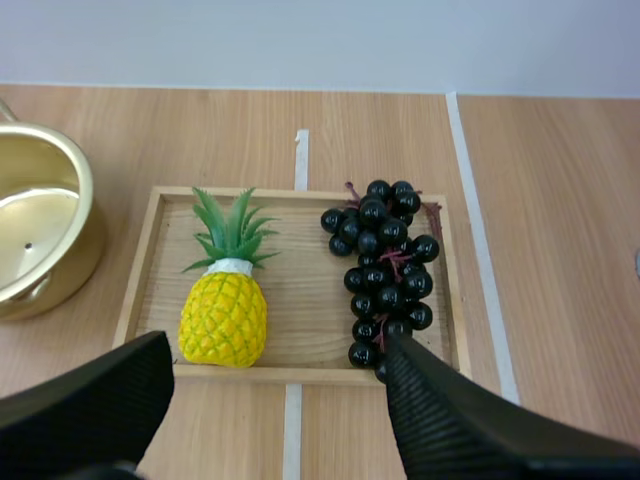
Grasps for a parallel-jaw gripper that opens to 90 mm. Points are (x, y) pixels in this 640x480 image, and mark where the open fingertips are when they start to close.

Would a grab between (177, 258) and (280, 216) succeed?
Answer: Yes

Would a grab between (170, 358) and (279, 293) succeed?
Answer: Yes

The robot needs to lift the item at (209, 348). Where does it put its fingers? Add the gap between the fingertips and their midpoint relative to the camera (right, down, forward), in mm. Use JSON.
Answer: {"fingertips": [[172, 299], [284, 289]], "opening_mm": 81, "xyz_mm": [-70, 37, 283]}

